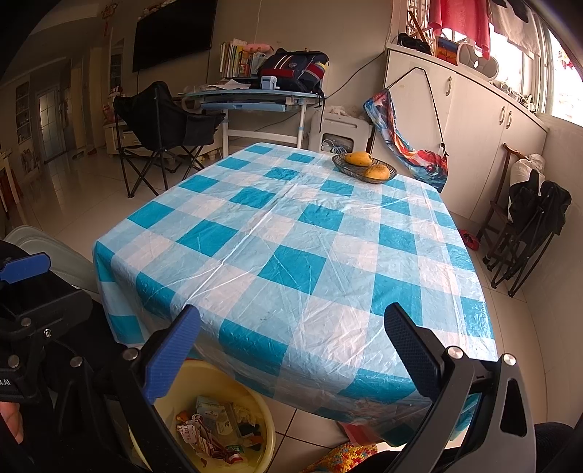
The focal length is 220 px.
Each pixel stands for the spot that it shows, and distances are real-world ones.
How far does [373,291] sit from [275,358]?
0.365 ft

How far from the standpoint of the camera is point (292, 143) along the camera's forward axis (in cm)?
141.9

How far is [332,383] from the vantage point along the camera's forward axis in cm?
14.5

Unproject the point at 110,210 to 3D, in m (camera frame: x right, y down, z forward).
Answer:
(-1.096, -0.207, 1.018)

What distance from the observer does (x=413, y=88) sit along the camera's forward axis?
33.80 inches

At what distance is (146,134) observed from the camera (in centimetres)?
85.4

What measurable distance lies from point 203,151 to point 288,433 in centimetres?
167.4

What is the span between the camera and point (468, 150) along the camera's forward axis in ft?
3.011

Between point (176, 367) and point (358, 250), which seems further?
point (358, 250)

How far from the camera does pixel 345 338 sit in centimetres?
16.1

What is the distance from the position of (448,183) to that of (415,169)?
0.262 m

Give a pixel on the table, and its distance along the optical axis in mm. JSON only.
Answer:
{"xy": [292, 247], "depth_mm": 245}

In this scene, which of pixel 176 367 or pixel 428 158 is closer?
pixel 176 367

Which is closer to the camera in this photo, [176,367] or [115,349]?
[176,367]

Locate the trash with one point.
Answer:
[215, 433]

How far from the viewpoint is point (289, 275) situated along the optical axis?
21.2cm

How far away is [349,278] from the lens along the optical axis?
215 millimetres

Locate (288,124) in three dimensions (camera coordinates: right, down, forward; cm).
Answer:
(-1.9, -84.1, 141.1)

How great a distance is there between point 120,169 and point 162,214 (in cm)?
197.1

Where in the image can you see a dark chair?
[528,226]
